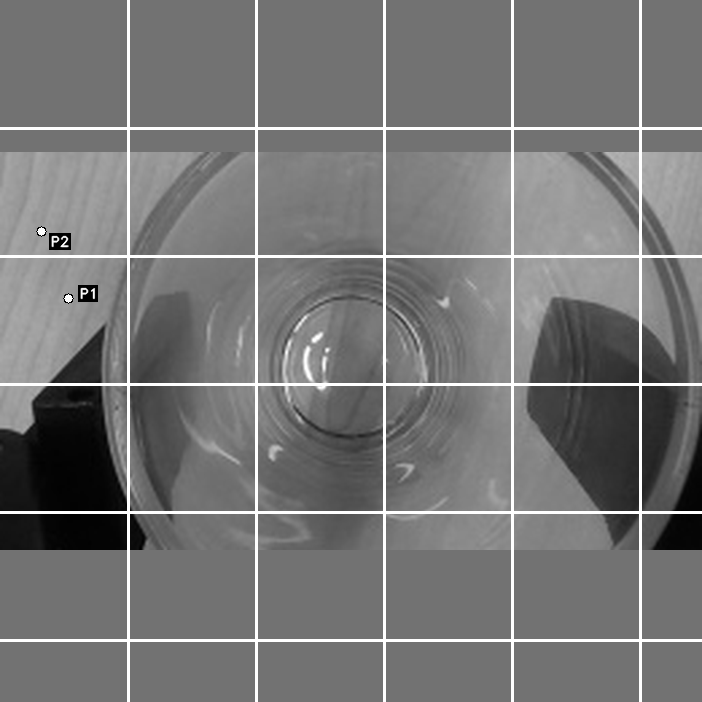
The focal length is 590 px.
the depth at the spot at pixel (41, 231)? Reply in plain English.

About 167 millimetres from the camera.

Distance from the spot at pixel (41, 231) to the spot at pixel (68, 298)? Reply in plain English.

Roughly 22 millimetres in a straight line.

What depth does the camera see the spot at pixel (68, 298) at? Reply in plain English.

About 167 millimetres.

